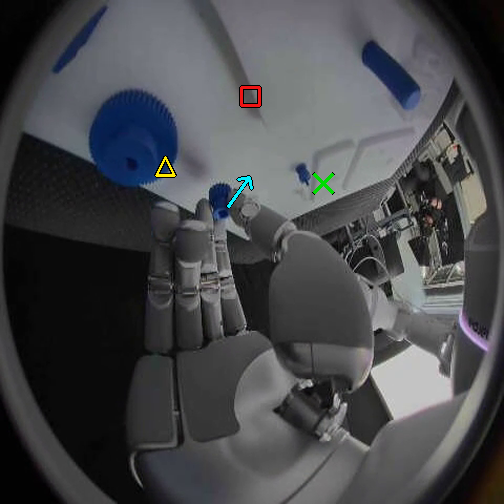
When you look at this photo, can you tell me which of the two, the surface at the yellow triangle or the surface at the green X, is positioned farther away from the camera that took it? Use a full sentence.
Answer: Measured from the camera, the farther of the surface at the yellow triangle and the surface at the green X is the surface at the green X.
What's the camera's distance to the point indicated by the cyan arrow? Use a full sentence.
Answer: In camera coordinates, the point indicated by the cyan arrow has a depth of 0.150 m.
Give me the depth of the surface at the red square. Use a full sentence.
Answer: From the lens, the surface at the red square is about 0.071 m away.
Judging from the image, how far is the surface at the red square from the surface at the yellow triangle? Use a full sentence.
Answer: The distance of the surface at the red square from the surface at the yellow triangle is about 0.068 m.
